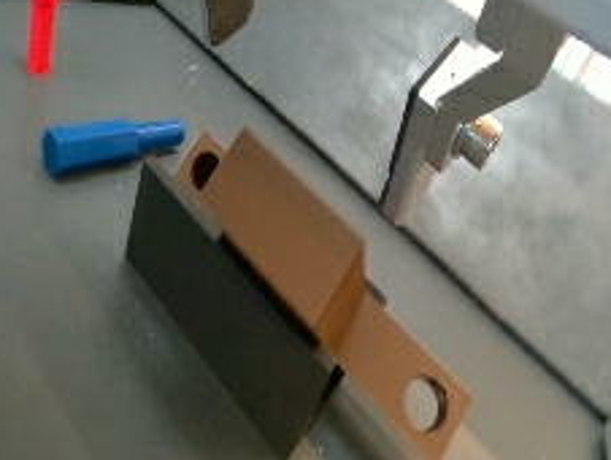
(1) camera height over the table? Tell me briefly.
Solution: The camera is 6.4 in above the table.
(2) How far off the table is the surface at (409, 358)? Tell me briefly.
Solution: The surface at (409, 358) is 1.7 in above the table.
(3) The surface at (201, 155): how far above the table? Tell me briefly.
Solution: The surface at (201, 155) is 1.6 in above the table.
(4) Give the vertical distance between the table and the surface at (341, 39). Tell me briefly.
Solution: The surface at (341, 39) is 2.9 in above the table.
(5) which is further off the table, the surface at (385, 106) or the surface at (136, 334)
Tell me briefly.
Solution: Of the surface at (385, 106) and the surface at (136, 334), the surface at (385, 106) is higher.
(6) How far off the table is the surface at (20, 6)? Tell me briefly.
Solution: The surface at (20, 6) is 0.0 in above the table.
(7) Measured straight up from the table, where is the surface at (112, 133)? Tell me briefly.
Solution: Relative to the table, the height of the surface at (112, 133) is 0.8 in.
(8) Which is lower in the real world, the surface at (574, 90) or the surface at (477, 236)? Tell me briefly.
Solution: Of the surface at (574, 90) and the surface at (477, 236), the surface at (477, 236) is lower.
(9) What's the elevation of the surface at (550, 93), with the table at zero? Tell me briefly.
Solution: Measured up from the table, the surface at (550, 93) is at 5.1 in.
